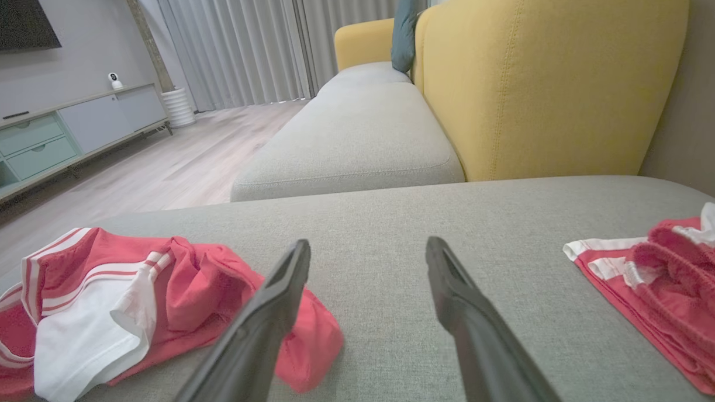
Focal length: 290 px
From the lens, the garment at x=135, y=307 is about 219mm away.
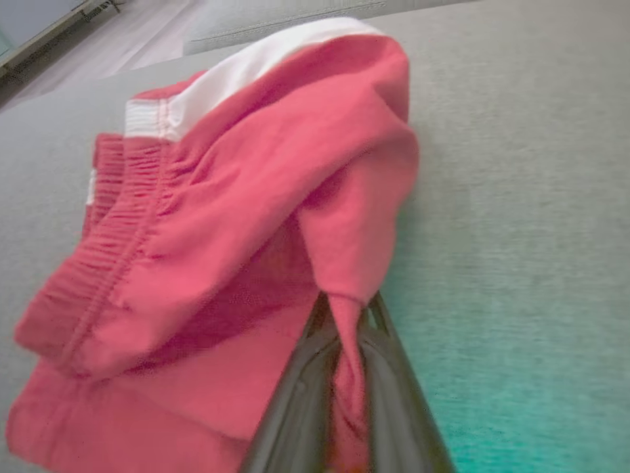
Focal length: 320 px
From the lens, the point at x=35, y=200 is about 242mm away.
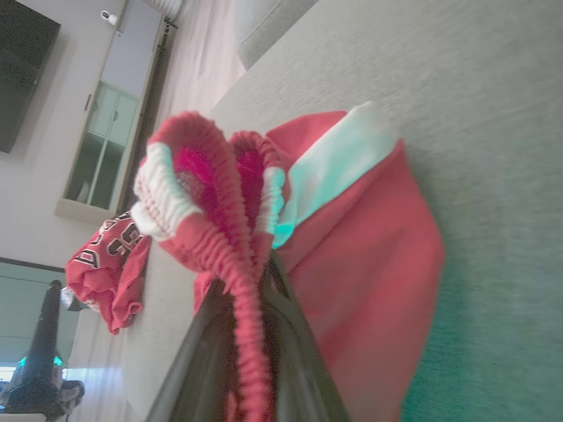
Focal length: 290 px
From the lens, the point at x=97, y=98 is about 2094mm away.
